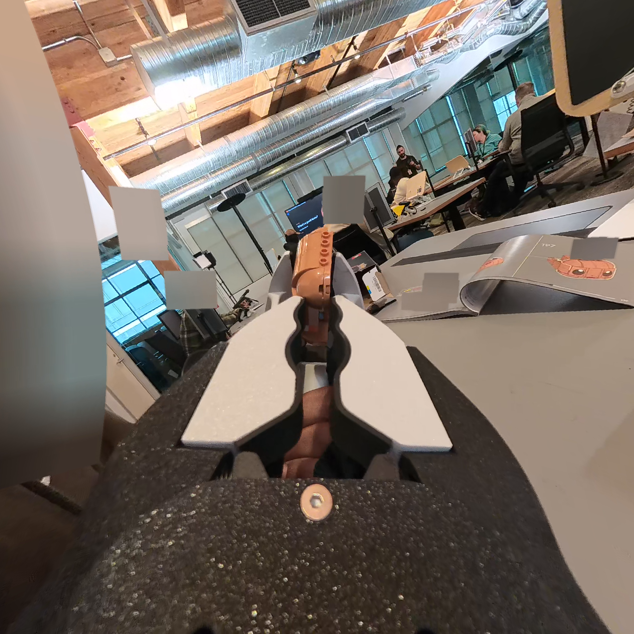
<question>Is the distance from the camera to pixel <64, 67> smaller than the distance from the camera to pixel <433, 55>?</question>
<answer>Yes.</answer>
<question>Is the distance from the camera to pixel <608, 409> smaller than the distance from the camera to pixel <182, 155>?</question>
<answer>Yes.</answer>
<question>Tell me how far into the scene pixel <466, 0> sits, measured from the camera. Round it.</question>
<answer>4.1 m.</answer>
<question>Find out if pixel <472, 204> is farther than 6 m from the camera</question>
<answer>No.</answer>
<question>In three-dimensional space, how far apart are pixel <466, 0> and pixel <608, 409>? Round it.</question>
<answer>6.7 m.</answer>
<question>how far away is pixel <433, 55> from pixel <145, 362>
Round it.</question>
<answer>7.3 m.</answer>
<question>Pixel <145, 362> is how far from the camera? Round it.</question>
<answer>4.0 m.</answer>
